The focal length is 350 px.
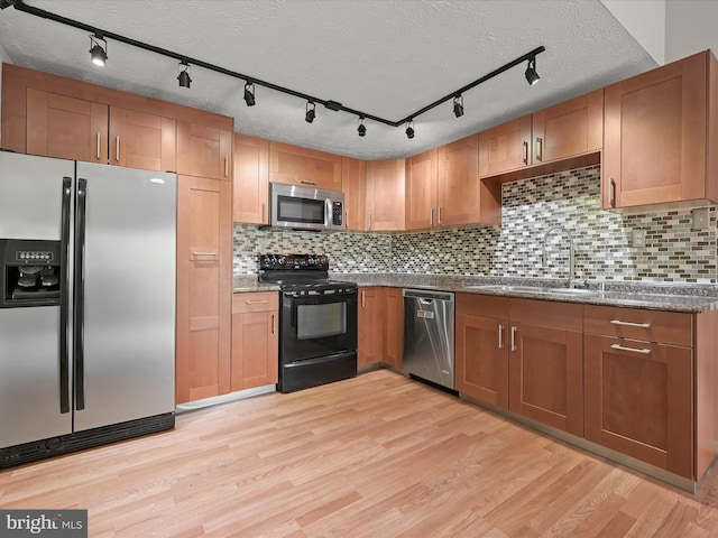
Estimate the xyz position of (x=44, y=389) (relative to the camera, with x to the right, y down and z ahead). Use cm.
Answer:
(-174, 67, 194)

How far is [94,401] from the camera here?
2074 millimetres

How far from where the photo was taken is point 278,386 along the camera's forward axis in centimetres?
303

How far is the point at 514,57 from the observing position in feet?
6.71

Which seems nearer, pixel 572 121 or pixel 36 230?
pixel 36 230

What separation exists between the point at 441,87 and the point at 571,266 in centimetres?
162

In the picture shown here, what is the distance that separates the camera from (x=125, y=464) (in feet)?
6.33

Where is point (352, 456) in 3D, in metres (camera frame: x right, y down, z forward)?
(-0.04, 1.08, 2.01)

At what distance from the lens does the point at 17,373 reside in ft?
6.14

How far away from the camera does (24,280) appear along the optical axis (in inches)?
75.1

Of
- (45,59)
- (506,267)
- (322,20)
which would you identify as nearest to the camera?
(322,20)

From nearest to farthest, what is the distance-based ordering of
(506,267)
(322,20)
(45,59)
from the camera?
1. (322,20)
2. (45,59)
3. (506,267)

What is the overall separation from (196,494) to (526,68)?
9.60 ft

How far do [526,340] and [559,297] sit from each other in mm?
373

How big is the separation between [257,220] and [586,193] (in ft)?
8.86

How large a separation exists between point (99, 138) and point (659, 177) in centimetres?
339

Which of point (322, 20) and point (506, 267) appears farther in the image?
point (506, 267)

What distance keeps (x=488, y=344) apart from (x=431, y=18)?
2069 millimetres

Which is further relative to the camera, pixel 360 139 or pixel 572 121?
pixel 360 139

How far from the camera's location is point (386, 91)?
2.46 m

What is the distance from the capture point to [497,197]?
3.20 m

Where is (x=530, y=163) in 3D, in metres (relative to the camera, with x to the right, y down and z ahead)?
(1.28, -0.79, 2.61)

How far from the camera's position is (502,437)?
7.29 feet
